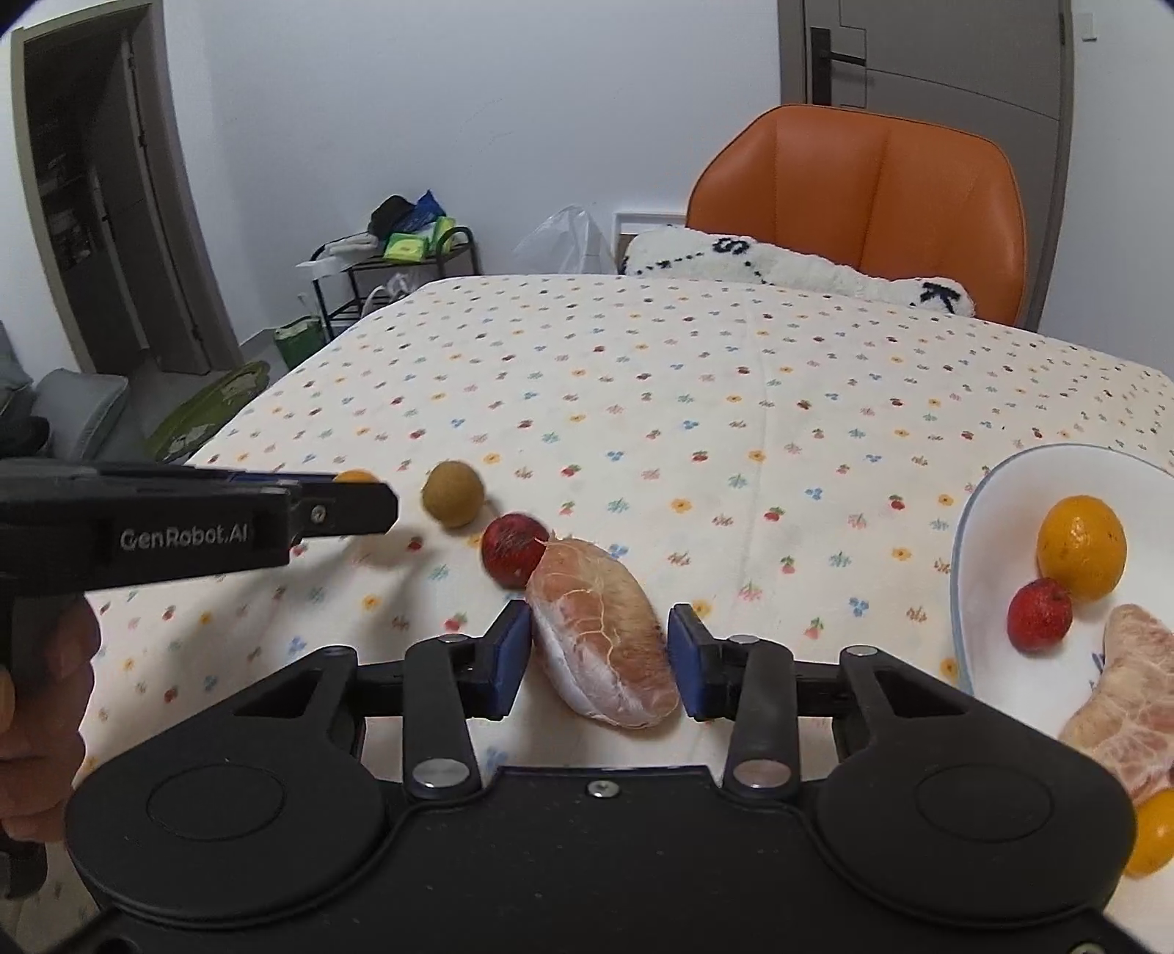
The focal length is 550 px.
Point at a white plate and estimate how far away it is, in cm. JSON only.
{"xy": [1041, 690], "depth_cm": 12.5}
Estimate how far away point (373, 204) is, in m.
1.71
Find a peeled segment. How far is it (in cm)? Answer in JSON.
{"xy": [596, 630], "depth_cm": 12.7}
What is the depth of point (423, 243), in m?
1.57
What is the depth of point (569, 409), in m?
0.28
